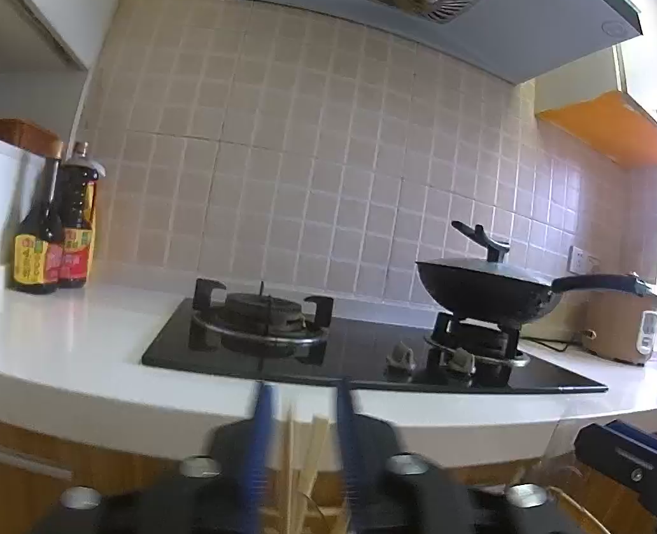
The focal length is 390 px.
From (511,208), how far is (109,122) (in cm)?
109.6

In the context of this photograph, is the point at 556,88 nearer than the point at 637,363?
No

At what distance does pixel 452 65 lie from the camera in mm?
979

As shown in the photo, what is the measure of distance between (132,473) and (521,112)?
1.275 metres

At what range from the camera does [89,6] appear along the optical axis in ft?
1.990

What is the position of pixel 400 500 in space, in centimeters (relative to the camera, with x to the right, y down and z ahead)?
(1.6, 4.8, 7.1)

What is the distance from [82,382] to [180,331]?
0.218m

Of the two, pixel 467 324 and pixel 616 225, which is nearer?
pixel 467 324

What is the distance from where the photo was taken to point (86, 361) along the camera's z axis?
0.330m

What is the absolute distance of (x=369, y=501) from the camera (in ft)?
0.230

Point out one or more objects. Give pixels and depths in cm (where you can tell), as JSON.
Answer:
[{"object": "white counter", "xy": [51, 345], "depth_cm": 34.2}, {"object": "black gas hob", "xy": [357, 352]}, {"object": "lidded black wok", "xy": [491, 288], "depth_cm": 62.5}]

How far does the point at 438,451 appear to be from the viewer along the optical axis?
34.7 centimetres

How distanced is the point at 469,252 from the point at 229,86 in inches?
29.58

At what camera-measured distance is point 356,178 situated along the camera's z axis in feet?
3.068

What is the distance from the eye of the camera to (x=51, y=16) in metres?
0.483

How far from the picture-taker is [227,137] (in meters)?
0.853

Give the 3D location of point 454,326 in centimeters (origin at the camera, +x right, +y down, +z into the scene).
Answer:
(24.9, 11.4, 73.5)
